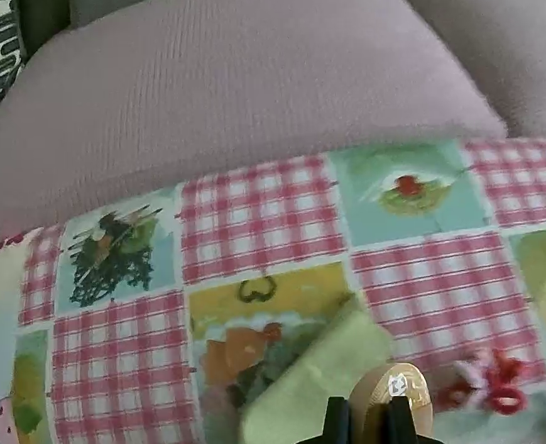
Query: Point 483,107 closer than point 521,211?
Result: no
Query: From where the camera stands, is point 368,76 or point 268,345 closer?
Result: point 268,345
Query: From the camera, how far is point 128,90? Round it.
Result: roughly 0.44 m
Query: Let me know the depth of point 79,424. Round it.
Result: roughly 0.23 m
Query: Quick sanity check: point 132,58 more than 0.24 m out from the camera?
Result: yes
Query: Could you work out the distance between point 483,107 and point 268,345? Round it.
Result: roughly 0.36 m
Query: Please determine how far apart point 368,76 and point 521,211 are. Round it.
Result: roughly 0.22 m
